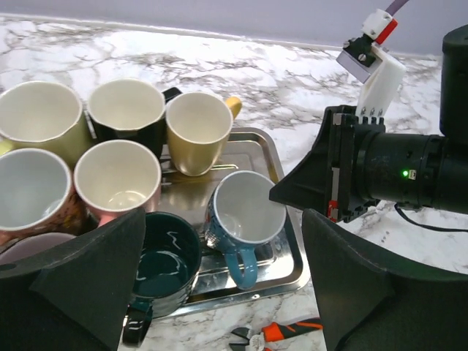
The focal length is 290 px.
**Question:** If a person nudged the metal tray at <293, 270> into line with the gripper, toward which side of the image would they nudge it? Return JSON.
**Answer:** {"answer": "left"}

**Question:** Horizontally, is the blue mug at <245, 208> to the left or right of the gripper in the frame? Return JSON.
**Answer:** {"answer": "right"}

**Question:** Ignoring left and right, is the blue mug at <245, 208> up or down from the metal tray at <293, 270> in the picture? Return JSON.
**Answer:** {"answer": "up"}

